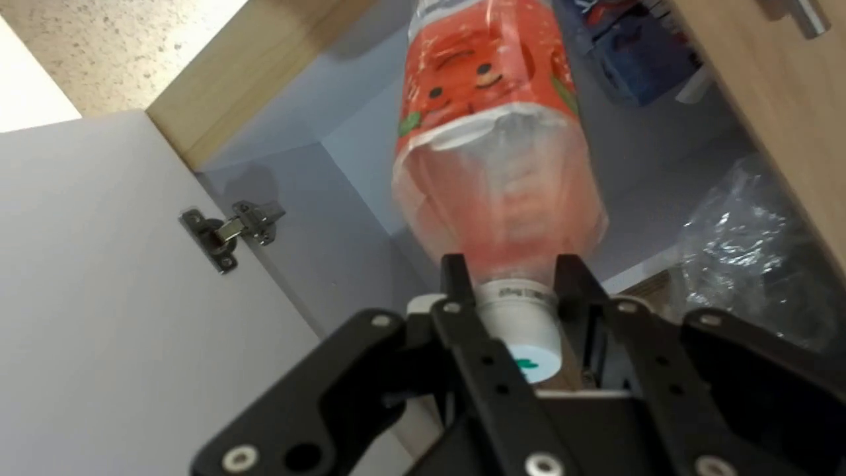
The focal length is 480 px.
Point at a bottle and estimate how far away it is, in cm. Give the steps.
Location: (494, 184)
Endpoints: (401, 209), (589, 163)
Size in the image = √((589 − 401)² + (209 − 163)²) = 194 px
Actual size ≈ 7.0 cm
Depth = focal length × actual size / size in the image = 480 × 7.0 / 194 = 17.3 cm
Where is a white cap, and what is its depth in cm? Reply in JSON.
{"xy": [515, 301], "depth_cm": 15.3}
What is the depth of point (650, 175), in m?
0.61
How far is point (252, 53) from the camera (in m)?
0.38
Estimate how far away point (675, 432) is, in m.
0.08
